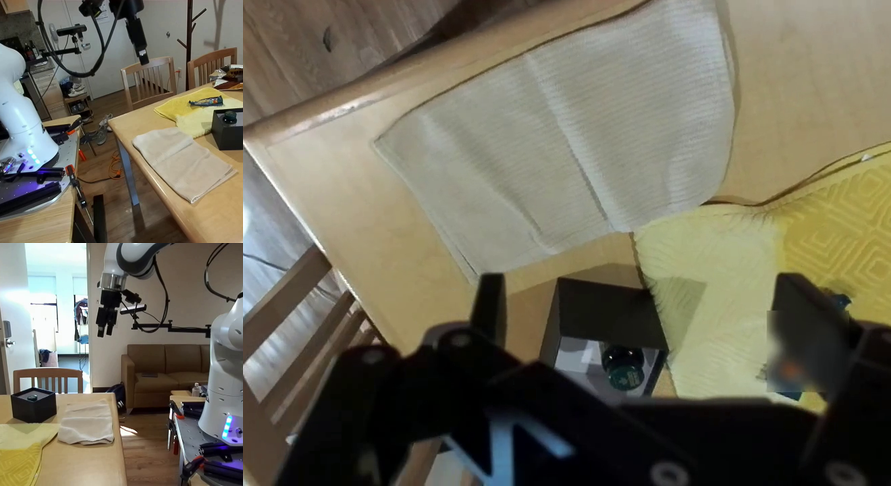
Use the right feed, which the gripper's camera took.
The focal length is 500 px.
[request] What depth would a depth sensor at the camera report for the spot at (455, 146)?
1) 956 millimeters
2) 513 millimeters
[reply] 2
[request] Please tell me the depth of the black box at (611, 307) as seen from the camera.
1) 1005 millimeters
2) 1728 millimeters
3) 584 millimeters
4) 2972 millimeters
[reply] 3
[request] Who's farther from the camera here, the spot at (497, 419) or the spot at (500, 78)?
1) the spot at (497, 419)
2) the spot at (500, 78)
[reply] 2
